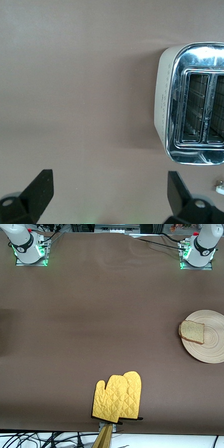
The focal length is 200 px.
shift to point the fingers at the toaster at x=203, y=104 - right by 0.170 m and up by 0.034 m
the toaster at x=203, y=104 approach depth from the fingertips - 0.227 m
